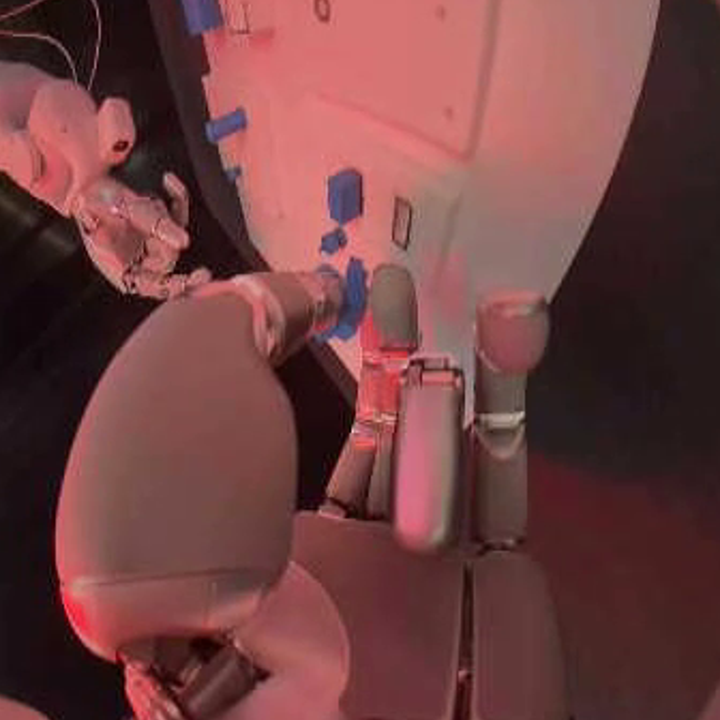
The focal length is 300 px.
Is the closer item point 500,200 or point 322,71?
point 500,200

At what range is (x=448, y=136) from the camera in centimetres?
10.3

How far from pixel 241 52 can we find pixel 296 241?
149 millimetres

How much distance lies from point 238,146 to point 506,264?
274mm

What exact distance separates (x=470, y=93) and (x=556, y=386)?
0.11 m

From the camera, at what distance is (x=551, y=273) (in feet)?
0.34

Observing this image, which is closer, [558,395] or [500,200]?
[500,200]

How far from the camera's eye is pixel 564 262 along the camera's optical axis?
0.319 feet

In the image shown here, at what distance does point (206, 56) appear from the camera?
231mm

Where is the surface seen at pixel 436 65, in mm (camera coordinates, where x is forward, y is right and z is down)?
(89, 33, -89)

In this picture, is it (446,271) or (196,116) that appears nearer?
(446,271)

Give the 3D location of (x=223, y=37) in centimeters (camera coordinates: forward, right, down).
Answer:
(18.0, -11.2, -23.7)

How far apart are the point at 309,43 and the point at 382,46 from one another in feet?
0.19

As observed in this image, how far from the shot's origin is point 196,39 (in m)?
0.23

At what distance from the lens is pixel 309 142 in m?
0.17

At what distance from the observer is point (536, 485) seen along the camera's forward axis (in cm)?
16.1

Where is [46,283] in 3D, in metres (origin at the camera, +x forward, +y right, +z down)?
(0.547, -0.970, -0.189)

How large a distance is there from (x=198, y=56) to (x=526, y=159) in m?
0.39

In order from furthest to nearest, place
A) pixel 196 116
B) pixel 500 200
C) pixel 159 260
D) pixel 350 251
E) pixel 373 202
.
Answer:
pixel 196 116 → pixel 159 260 → pixel 350 251 → pixel 373 202 → pixel 500 200

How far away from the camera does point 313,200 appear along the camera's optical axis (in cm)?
20.4

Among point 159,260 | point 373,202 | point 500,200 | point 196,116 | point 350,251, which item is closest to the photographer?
point 500,200

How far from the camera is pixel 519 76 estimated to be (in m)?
0.07

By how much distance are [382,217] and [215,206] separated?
0.48m
